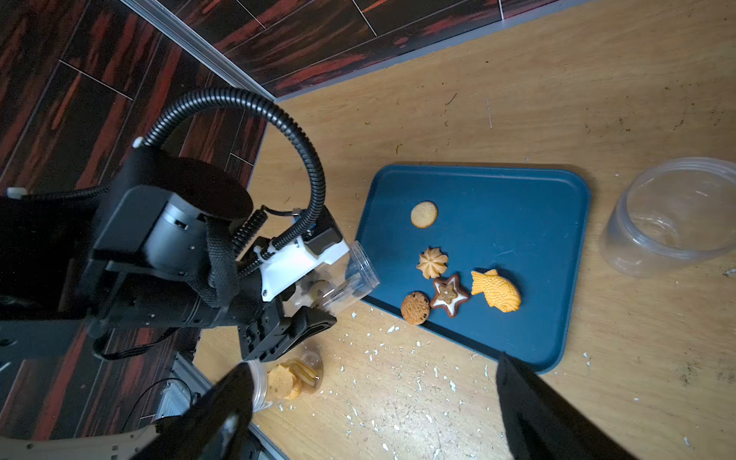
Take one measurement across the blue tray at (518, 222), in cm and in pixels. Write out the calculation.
True size ≈ 30.6 cm
Opposite edges: (356, 237), (577, 276)
Apparent size = √((577 − 356)² + (276 − 237)²) = 224 px
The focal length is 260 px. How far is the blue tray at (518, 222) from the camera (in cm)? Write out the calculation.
Depth = focal length × true size / apparent size = 260 × 30.6 / 224 = 35.5 cm
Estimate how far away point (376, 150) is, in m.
0.494
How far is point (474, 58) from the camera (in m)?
0.426
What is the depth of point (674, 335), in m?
0.230
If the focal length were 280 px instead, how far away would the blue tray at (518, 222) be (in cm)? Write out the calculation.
Depth = focal length × true size / apparent size = 280 × 30.6 / 224 = 38.2 cm
